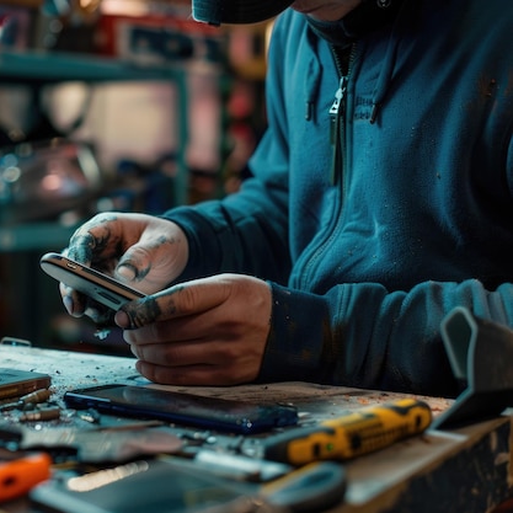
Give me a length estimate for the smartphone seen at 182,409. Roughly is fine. Roughly 6 inches.
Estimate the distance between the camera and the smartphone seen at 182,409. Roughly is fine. Roughly 32 inches.
